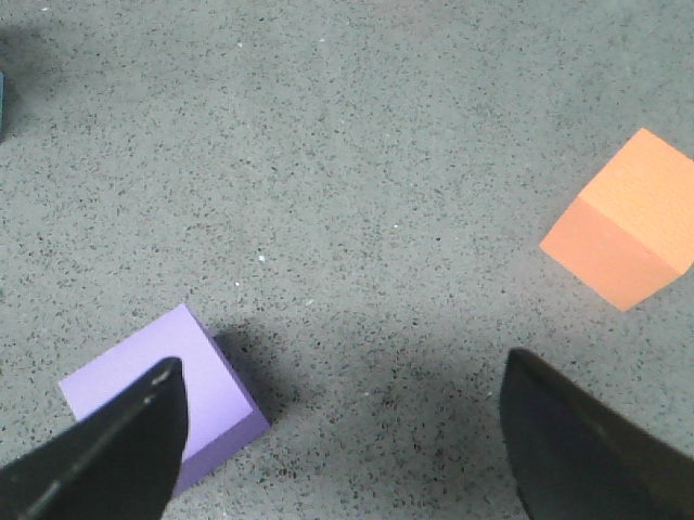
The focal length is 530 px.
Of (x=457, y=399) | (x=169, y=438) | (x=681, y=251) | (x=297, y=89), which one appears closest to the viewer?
(x=169, y=438)

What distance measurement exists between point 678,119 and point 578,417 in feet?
1.17

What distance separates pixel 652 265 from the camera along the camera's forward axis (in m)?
0.26

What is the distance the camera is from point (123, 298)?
0.31m

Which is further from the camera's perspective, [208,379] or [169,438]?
[208,379]

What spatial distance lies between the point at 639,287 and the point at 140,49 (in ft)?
1.17

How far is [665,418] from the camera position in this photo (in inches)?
11.19

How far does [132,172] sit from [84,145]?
0.04m

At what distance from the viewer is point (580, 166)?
0.35 meters

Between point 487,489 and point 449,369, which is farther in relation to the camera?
point 449,369

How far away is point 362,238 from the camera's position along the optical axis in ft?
1.06

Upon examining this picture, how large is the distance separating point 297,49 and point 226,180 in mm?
117

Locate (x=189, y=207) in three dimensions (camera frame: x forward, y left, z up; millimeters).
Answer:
(332, 96, 25)

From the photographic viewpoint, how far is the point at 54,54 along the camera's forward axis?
14.99 inches

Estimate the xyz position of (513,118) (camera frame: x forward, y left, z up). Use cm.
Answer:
(36.3, -11.5, 8.7)

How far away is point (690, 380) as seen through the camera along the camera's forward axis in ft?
0.96

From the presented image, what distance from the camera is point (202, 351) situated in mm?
235

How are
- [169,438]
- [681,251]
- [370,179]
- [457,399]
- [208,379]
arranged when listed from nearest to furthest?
[169,438] → [208,379] → [681,251] → [457,399] → [370,179]

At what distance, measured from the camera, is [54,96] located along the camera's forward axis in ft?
1.20

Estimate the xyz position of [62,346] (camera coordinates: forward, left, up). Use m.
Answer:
(0.296, 0.155, -0.054)

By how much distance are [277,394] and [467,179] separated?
178 millimetres

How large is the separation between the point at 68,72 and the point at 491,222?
0.30m

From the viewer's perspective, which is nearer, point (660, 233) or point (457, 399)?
point (660, 233)
